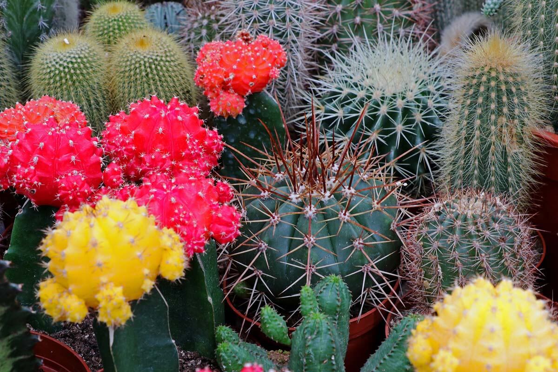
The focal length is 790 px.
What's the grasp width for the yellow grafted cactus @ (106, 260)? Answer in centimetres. 4.8 cm
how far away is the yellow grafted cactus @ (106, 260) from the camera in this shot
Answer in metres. 0.254 m
